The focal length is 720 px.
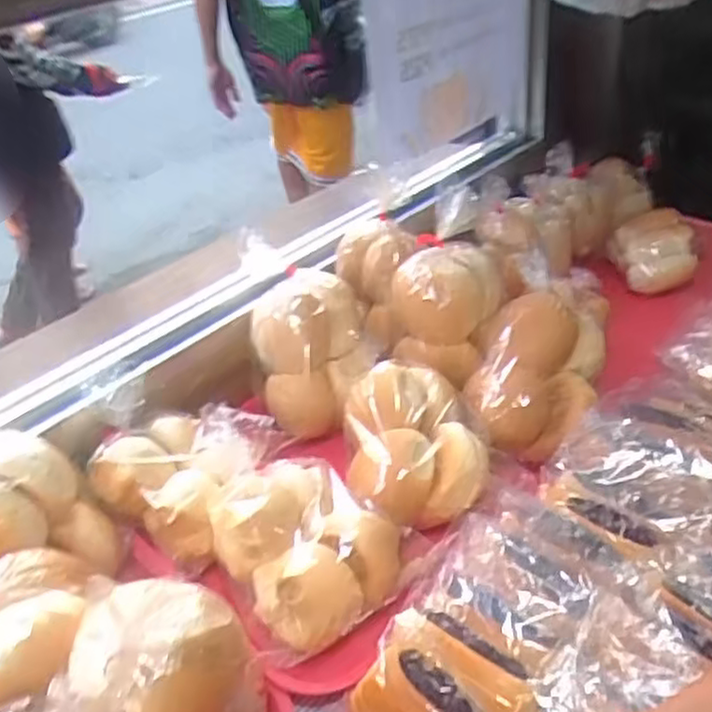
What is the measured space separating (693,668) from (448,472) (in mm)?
212

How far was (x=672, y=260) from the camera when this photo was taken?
859mm

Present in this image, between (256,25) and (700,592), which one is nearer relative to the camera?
(700,592)

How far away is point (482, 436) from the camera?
0.621 m

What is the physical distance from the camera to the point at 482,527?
1.721 feet

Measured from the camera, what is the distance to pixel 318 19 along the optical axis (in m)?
1.474

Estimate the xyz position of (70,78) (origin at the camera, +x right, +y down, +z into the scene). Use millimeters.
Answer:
(-614, -596, 1556)

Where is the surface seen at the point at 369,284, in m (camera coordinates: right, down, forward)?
(0.014, -0.073, 0.734)

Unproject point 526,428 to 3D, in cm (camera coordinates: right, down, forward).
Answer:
(14.9, 6.3, 63.4)

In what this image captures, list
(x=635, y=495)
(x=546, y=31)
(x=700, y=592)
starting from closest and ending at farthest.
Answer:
1. (x=700, y=592)
2. (x=635, y=495)
3. (x=546, y=31)

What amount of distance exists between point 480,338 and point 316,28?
1.068 metres

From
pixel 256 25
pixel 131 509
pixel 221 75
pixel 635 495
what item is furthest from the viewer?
pixel 221 75

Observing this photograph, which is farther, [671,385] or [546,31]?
[546,31]

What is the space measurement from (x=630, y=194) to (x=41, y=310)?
4.998 ft

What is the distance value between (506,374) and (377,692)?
292 mm

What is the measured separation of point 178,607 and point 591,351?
428 millimetres

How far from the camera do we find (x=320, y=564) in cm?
51.0

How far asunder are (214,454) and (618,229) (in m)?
0.589

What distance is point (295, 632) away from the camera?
19.66 inches

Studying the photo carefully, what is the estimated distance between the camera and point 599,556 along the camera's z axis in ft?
1.654

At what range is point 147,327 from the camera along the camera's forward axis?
2.358 ft

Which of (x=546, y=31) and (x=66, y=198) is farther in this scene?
(x=66, y=198)

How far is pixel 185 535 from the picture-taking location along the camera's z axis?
1.865 ft
